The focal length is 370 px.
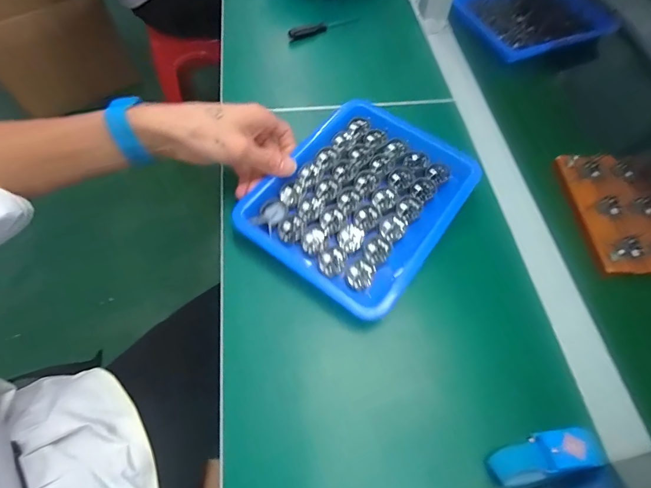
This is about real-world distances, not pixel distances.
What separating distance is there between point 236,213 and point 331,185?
103 millimetres

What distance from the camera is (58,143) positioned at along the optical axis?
0.317 metres

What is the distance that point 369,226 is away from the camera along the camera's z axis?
1.199 ft

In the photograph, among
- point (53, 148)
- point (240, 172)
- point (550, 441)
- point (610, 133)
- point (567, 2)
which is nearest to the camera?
point (550, 441)

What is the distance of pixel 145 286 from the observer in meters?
1.274

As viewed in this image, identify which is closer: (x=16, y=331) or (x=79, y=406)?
(x=79, y=406)

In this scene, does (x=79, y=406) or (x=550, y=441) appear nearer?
(x=550, y=441)

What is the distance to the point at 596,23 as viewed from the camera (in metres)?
0.553

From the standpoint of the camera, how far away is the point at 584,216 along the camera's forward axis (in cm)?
40.1

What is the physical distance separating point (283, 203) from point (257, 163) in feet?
0.160

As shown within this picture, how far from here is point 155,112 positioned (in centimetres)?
32.5

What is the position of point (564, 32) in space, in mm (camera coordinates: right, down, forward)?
(357, -317, 544)

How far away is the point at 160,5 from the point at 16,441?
107.9 centimetres

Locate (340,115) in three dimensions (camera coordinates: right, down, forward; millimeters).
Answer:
(18, -147, 419)

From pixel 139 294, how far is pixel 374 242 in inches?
45.03

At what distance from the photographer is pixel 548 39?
53.7 centimetres

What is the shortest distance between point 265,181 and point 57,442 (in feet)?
1.193

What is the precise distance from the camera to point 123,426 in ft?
1.515

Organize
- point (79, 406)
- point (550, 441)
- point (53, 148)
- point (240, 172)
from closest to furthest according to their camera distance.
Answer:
1. point (550, 441)
2. point (53, 148)
3. point (240, 172)
4. point (79, 406)

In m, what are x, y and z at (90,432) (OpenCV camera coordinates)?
(-0.266, 0.213, 0.433)

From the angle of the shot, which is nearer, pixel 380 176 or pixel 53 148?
pixel 53 148

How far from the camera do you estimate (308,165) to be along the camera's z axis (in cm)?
39.6

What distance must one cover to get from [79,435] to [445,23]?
0.733 meters
